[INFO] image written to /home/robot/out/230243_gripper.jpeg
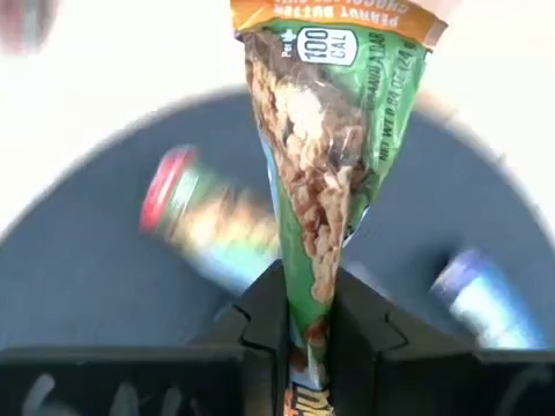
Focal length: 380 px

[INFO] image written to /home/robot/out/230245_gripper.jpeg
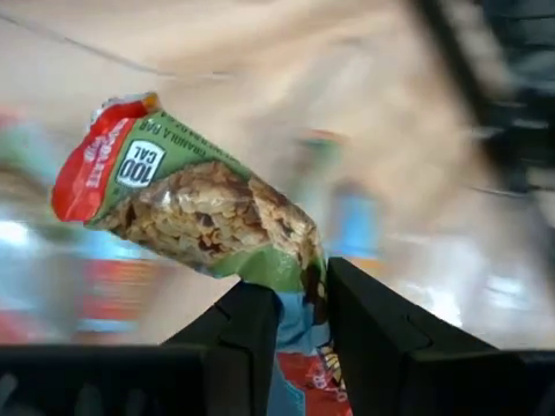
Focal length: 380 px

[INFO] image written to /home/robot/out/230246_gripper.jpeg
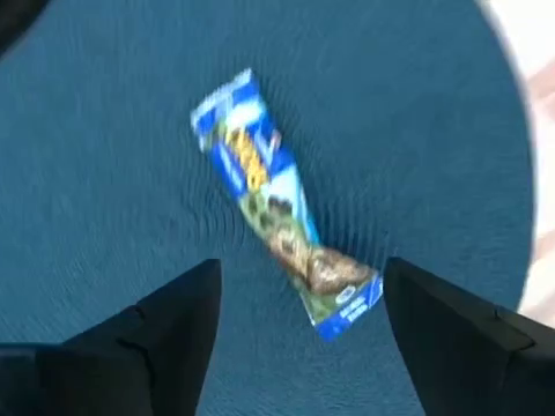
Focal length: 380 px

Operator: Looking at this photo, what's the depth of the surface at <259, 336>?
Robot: It's about 22.1 cm away.
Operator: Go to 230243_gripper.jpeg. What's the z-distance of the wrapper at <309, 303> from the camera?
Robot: Roughly 7.4 cm from the viewpoint.
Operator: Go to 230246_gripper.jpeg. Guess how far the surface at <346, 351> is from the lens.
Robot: Looks like 22.1 cm.
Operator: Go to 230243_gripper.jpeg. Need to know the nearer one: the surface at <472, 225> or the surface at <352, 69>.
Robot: The closer one is the surface at <352, 69>.
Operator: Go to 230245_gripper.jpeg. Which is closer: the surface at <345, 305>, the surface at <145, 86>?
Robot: Should be the surface at <345, 305>.
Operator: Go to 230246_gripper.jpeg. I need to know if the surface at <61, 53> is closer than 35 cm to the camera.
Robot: Yes
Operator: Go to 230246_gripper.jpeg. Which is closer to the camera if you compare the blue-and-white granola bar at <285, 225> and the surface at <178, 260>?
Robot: The blue-and-white granola bar at <285, 225> is closest.
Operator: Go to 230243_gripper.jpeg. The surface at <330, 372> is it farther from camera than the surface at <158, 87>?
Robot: No
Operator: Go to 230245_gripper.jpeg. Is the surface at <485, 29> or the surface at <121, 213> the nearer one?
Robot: The surface at <121, 213> is closest.
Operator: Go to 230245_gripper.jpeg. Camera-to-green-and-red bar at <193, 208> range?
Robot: The depth is 8.7 cm.
